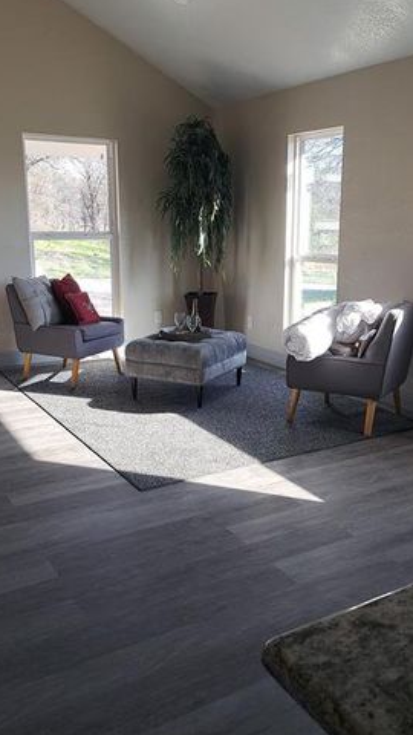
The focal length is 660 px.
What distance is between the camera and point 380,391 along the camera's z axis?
403 centimetres

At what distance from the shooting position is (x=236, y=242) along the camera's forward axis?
252 inches

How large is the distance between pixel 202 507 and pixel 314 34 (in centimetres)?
333

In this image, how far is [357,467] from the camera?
3593mm

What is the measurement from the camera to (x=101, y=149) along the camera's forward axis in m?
6.12

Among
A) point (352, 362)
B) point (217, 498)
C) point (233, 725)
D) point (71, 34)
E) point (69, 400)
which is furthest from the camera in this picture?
point (71, 34)

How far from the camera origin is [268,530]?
2.89m

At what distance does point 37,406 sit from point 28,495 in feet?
4.96

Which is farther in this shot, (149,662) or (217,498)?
(217,498)

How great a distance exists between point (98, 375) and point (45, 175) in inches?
75.2

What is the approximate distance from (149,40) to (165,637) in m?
5.05

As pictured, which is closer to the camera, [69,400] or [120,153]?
[69,400]

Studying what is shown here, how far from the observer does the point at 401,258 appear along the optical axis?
455cm

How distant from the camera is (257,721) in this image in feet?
5.98

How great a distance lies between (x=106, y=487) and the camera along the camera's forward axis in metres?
3.33

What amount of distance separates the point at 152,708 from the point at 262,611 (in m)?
0.57

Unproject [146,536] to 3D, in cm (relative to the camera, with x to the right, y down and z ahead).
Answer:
(-26, 72, 284)

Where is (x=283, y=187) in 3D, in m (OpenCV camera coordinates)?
(0.67, -1.56, 5.65)

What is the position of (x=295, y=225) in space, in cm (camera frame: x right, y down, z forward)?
(78, -123, 566)

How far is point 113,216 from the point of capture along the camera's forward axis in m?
6.22

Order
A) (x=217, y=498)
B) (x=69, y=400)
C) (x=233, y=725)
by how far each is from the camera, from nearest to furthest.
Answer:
(x=233, y=725) < (x=217, y=498) < (x=69, y=400)

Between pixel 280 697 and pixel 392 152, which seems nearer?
pixel 280 697

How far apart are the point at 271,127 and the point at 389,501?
12.3 feet
